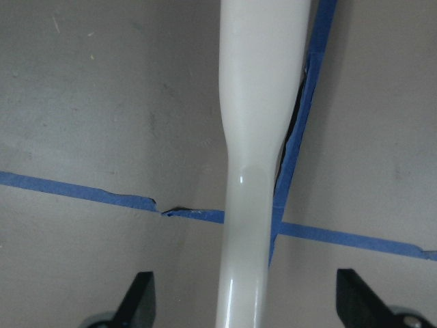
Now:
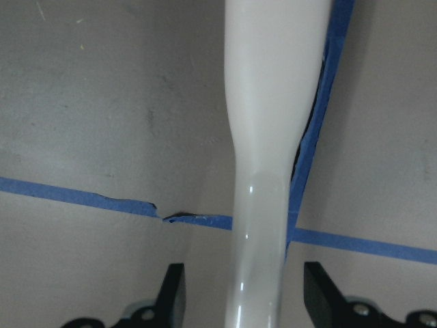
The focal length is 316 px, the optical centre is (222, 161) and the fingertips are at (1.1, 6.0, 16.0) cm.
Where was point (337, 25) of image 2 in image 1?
[317, 41]
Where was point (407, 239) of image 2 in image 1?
[382, 233]
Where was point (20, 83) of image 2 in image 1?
[34, 88]
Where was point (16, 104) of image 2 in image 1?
[29, 107]
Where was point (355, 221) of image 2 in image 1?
[335, 215]
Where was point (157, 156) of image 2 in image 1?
[157, 155]
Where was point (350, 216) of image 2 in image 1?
[330, 211]
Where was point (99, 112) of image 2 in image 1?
[105, 115]
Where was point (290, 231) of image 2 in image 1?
[277, 224]
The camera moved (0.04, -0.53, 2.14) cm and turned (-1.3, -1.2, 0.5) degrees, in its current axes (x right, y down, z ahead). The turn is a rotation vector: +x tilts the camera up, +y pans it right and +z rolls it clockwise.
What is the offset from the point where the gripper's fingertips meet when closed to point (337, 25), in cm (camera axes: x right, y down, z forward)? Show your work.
In image 1: (317, 41)
Lens distortion: small
Corrected for the turn = (317, 41) rotated by (1.3, 1.2, -0.5) degrees = (324, 31)
Shift in x = 324 - 337 = -13 px
Pixels from centre = 324 - 222 = 102 px
Depth = (focal length * move right - pixels from centre * move ahead) / shift = (316 * 0.04 - 102 * 2.14) / (-13) = (12.64 - 218.28) / (-13) = -205.64 / (-13) = 15.8 cm
Right of the camera = (x - centre x) * depth / focal length = (337 - 222) * 15.8 / 316 = 5.8 cm
Down from the camera = (y - centre y) * depth / focal length = (25 - 161) * 15.8 / 316 = -6.8 cm
Offset = (right, down, depth) - fingertips = (5.8, -6.8, 15.8) - (1.1, 6.0, 16.0) = (4.7, -12.8, -0.2) cm
Would the fingertips close on that exact spot? no
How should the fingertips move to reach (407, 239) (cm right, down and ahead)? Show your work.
In image 1: (382, 233)
Lens distortion: small
Corrected for the turn = (382, 233) rotated by (1.3, 1.2, -0.5) degrees = (390, 225)
Shift in x = 390 - 407 = -17 px
Pixels from centre = 390 - 222 = 168 px
Depth = (focal length * move right - pixels from centre * move ahead) / shift = (316 * 0.04 - 168 * 2.14) / (-17) = (12.64 - 359.52) / (-17) = -346.88 / (-17) = 20.4 cm
Right of the camera = (x - centre x) * depth / focal length = (407 - 222) * 20.4 / 316 = 11.9 cm
Down from the camera = (y - centre y) * depth / focal length = (239 - 161) * 20.4 / 316 = 5.0 cm
Offset = (right, down, depth) - fingertips = (11.9, 5.0, 20.4) - (1.1, 6.0, 16.0) = (10.8, -1.0, 4.4) cm
Would the fingertips close on that exact spot? no
